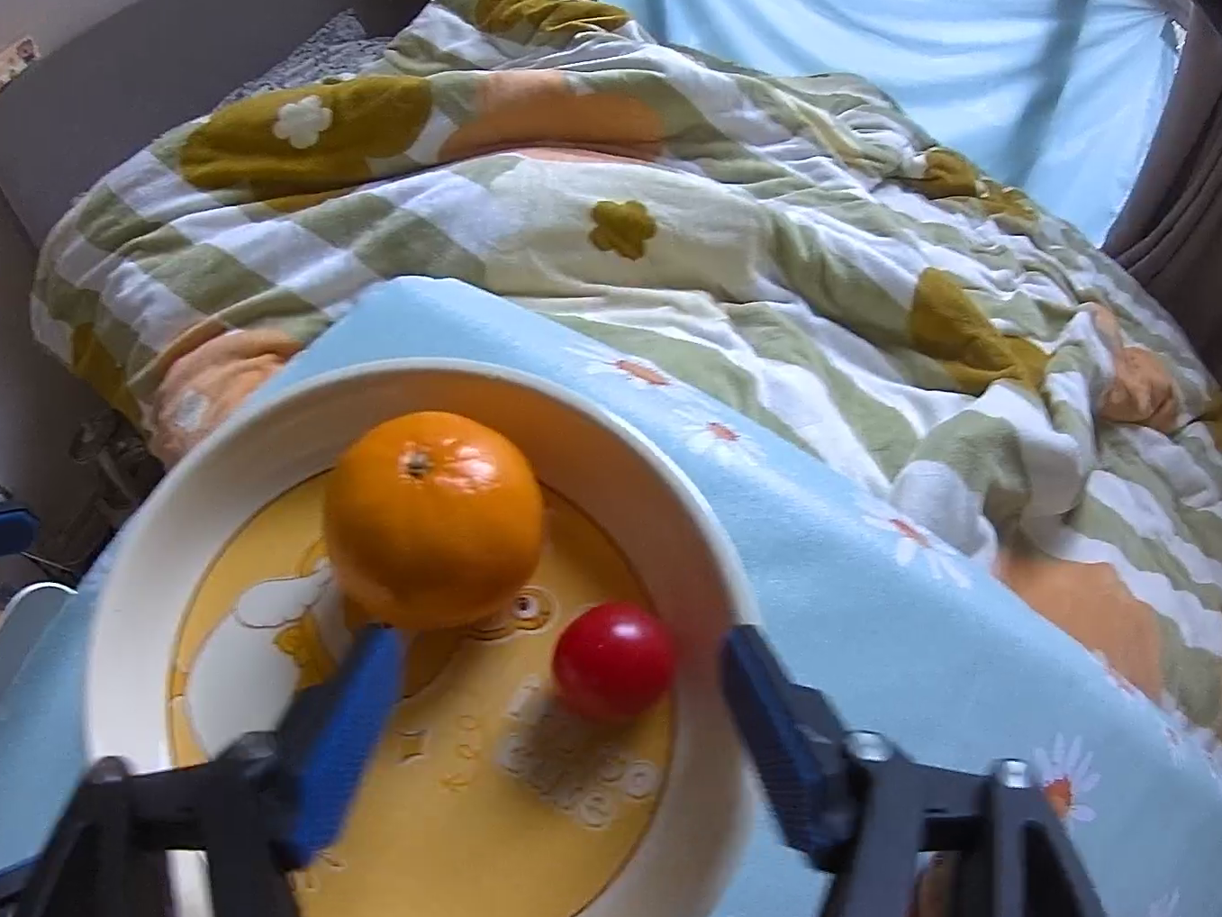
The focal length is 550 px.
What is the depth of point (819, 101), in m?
0.68
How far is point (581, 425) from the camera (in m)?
0.16
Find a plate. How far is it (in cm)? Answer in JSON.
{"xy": [651, 828], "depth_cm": 12.3}
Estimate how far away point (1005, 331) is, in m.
0.46
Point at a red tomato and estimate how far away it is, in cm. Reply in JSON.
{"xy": [616, 653], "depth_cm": 12.2}
